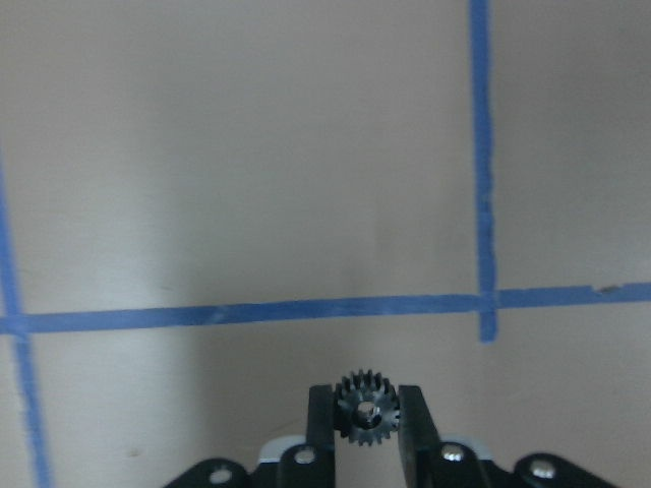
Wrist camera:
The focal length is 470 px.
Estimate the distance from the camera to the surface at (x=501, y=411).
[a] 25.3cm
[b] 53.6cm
a
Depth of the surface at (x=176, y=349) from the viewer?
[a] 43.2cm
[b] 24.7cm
b
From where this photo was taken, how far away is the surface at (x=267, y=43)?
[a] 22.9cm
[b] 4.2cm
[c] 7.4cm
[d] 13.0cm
a
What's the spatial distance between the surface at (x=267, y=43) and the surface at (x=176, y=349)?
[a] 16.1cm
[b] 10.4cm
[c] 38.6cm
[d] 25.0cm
a
